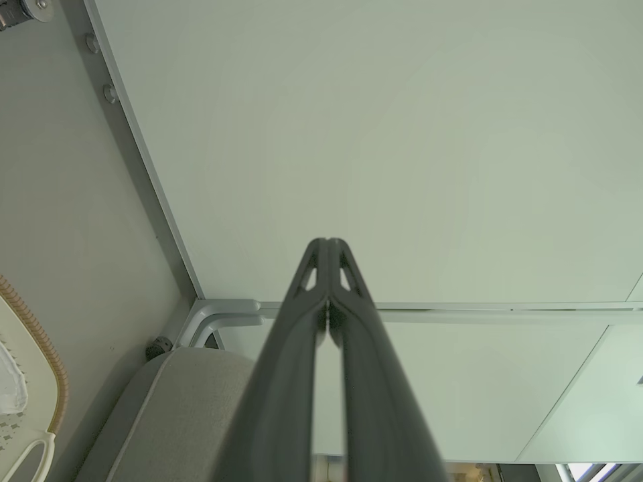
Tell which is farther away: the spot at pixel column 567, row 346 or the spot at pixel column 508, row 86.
The spot at pixel column 567, row 346

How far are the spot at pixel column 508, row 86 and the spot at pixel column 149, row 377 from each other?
About 85.9 cm

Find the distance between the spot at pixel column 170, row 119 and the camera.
About 63.1 cm

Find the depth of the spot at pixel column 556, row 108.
About 53.7 cm

